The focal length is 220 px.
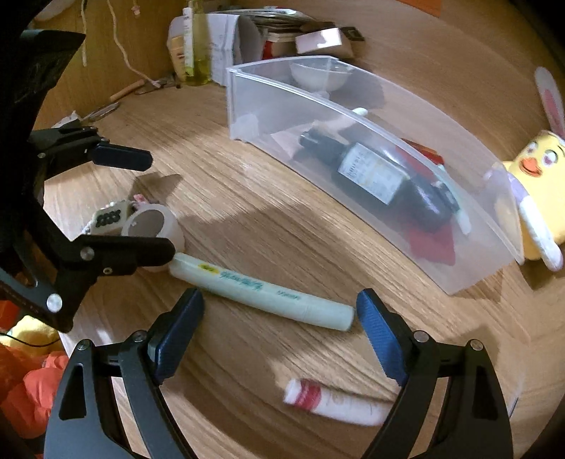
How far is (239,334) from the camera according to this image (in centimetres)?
11.1

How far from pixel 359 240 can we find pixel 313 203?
0.149ft

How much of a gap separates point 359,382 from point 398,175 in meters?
0.124

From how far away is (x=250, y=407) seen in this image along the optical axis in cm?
8.8

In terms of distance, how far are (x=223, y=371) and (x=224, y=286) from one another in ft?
0.158

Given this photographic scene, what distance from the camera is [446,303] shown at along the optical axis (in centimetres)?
12.6

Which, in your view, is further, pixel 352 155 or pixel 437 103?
pixel 437 103

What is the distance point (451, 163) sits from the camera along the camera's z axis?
18.8 centimetres

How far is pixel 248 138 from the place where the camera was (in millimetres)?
196

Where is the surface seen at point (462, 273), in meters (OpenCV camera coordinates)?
(0.127, 0.026, 0.109)

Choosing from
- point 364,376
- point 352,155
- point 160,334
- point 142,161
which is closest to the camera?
point 160,334

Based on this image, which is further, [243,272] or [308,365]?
[243,272]

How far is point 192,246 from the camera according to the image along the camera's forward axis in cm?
13.8

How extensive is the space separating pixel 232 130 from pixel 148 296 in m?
0.169

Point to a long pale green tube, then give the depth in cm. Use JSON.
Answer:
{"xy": [261, 293], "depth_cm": 11.1}

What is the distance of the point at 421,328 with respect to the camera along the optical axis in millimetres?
116

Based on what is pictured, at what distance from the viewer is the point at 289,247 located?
0.472 ft

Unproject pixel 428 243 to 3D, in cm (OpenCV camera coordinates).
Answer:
(10.2, 0.6, 12.2)
